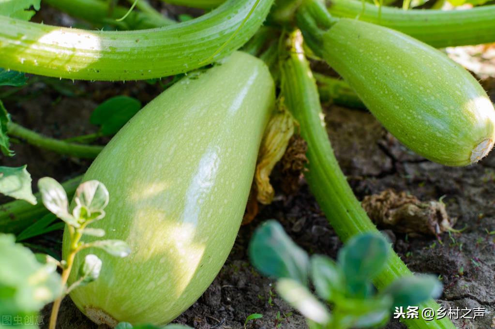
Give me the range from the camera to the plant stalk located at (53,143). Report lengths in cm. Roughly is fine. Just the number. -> 67
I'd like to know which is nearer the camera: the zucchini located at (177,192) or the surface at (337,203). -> zucchini located at (177,192)
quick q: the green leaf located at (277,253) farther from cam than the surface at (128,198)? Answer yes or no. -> no
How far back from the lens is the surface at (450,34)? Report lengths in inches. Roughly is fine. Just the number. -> 25
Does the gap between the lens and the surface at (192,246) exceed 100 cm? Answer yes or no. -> no
